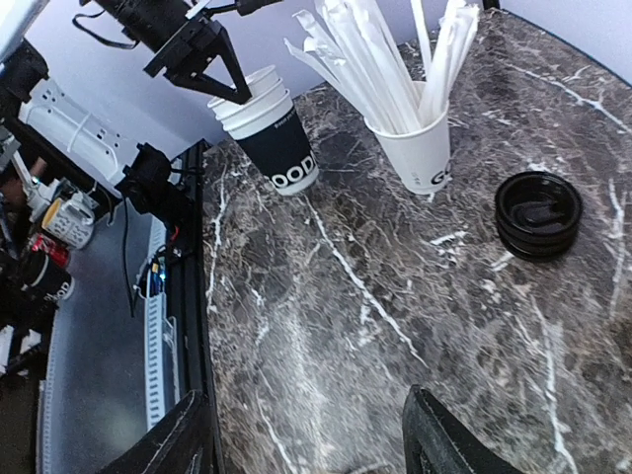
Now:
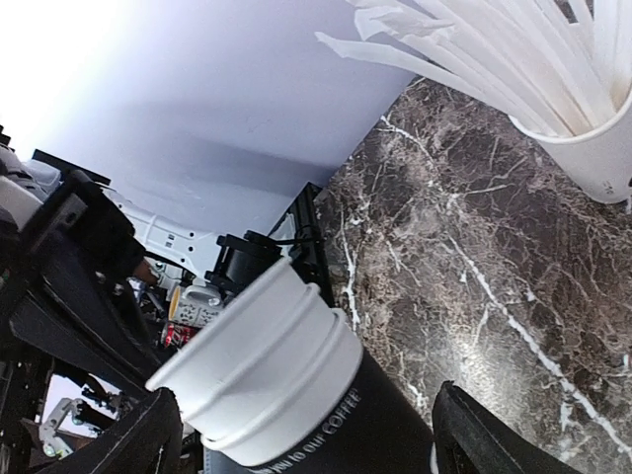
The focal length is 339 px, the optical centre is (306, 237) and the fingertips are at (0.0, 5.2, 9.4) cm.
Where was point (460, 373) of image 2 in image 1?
[292, 282]
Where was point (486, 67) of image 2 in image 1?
[356, 83]
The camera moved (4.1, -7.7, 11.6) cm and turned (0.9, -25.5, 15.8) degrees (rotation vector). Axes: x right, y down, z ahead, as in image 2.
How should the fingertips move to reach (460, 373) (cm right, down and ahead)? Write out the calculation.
Same point in image 1: (292, 282)
Lens distortion: too large to triangulate
Depth by eye ≈ 25.2 cm
Right of the camera ≈ 13.1 cm
Down from the camera ≈ 11.5 cm
Offset = (right, down, depth) − fingertips = (13.1, 11.5, 25.2) − (0.0, 5.2, 9.4) = (13.1, 6.3, 15.8) cm
Between the fingers? no
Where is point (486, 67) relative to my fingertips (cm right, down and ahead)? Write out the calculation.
Same point in image 1: (356, 83)
Lens distortion: too large to triangulate
Depth by eye ≈ 10.8 cm
Right of the camera ≈ 7.0 cm
Down from the camera ≈ -6.6 cm
Offset = (right, down, depth) − fingertips = (7.0, -6.6, 10.8) − (0.0, 5.2, 9.4) = (7.0, -11.8, 1.4) cm
Between the fingers? no
